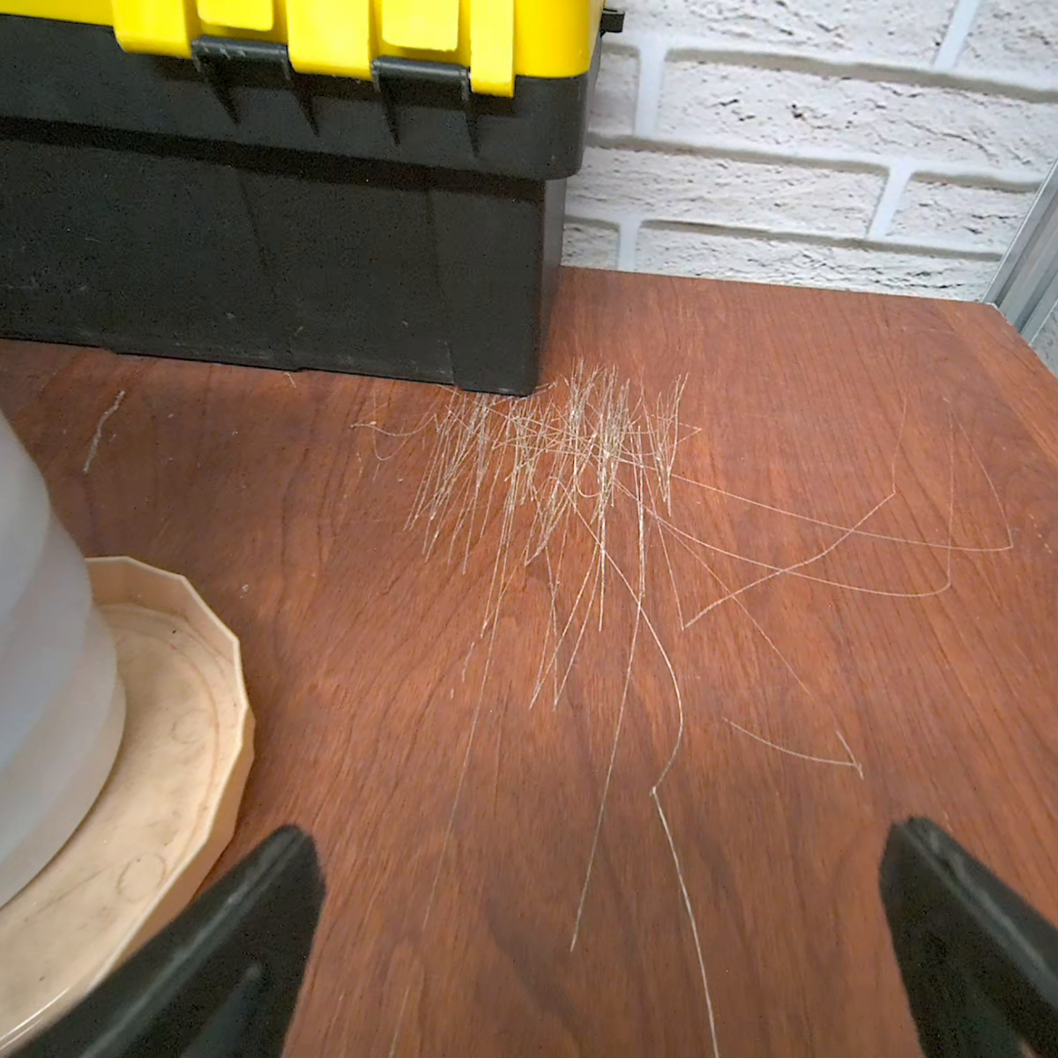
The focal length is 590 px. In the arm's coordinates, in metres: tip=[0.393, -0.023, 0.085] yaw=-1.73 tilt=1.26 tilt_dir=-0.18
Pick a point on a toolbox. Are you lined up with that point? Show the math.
Toolbox: pixel (243, 182)
Spot straight below the gripper: (585, 966)
Offset right in the picture ≈ -0.138 m
Offset up in the picture ≈ 0.202 m
Picture right, in the arm's axes = (cos(yaw), sin(yaw)) = (cos(-1.73), sin(-1.73)) = (-0.159, -0.987)
Picture up, in the arm's axes = (-sin(yaw), cos(yaw)) = (0.987, -0.159)
Move = offset right * picture right + offset up * picture up = -0.138 * (-0.159, -0.987) + 0.202 * (0.987, -0.159) = (0.221, 0.104) m
Goal = tip + move = (0.393, -0.023) + (0.221, 0.104) = (0.614, 0.081) m
Distance to move = sqrt(0.221^2 + 0.104^2) = 0.244 m
Lined up (within 0.02 m)? 0.244 >= 0.02, so no
